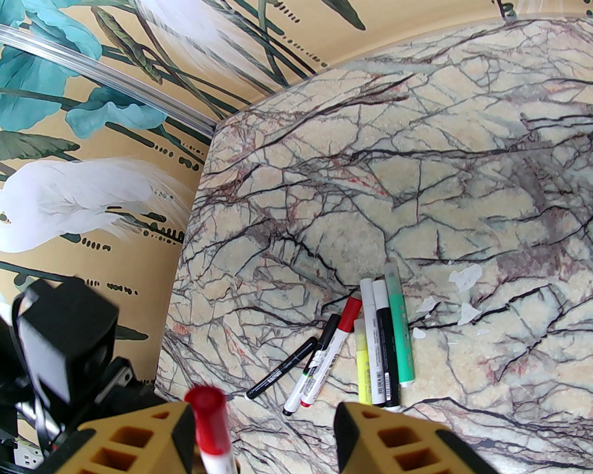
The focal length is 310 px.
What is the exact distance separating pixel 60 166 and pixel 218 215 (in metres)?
0.393

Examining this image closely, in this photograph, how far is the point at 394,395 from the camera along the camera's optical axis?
0.260 m

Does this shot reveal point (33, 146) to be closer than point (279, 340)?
No

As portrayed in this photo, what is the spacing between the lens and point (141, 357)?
2.258 ft

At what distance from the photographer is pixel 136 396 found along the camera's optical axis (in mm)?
158

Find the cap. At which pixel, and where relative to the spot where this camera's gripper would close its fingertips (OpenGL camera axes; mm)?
(208,416), offset (-25, -18, -12)

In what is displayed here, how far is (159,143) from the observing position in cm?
74.2

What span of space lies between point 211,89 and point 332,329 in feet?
1.983

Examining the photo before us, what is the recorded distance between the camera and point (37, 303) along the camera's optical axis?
10.0 cm

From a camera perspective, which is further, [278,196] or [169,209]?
[169,209]

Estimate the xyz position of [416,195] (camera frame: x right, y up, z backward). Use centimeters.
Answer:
(16.9, 5.1, -32.2)

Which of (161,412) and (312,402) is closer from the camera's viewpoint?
(161,412)

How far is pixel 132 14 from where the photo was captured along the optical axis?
1.433ft

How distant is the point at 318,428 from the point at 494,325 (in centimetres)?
23.2

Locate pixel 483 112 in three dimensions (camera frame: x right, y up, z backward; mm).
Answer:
(254, 149, -271)

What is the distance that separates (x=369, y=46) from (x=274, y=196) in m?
0.324

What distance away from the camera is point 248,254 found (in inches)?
20.18

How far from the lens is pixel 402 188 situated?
337 mm
